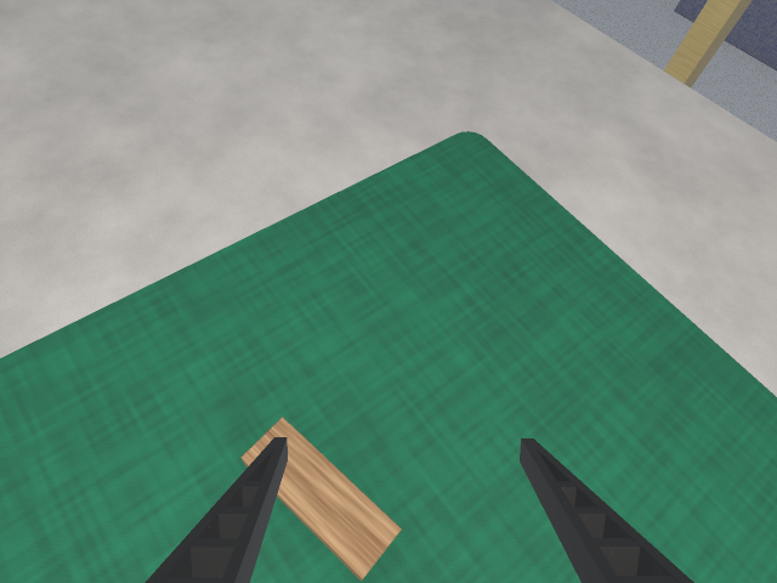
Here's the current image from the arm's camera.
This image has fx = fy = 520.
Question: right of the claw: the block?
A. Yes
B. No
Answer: B

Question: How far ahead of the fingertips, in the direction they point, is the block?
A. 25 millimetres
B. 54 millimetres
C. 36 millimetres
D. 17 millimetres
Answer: B

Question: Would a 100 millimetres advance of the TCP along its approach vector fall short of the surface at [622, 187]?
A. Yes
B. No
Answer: A

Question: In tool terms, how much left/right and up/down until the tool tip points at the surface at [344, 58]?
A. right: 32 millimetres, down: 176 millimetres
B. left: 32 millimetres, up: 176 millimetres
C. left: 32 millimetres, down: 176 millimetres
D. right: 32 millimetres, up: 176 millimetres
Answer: B

